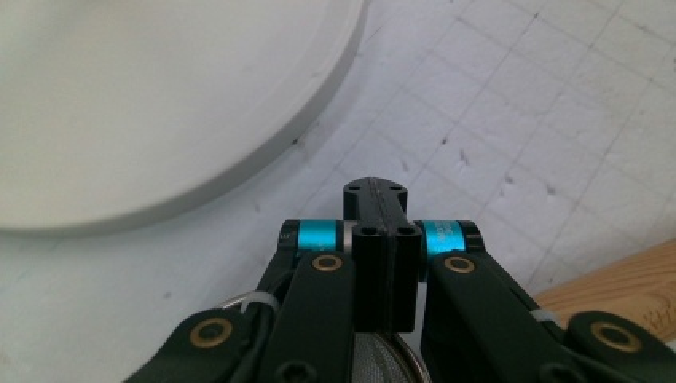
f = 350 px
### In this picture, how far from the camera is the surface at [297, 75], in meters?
Approximately 0.117 meters

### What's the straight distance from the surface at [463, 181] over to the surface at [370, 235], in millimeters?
Approximately 59 millimeters

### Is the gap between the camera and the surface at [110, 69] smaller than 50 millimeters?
No

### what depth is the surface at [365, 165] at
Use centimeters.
Approximately 11.9 centimeters

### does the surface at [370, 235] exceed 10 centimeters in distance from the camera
No

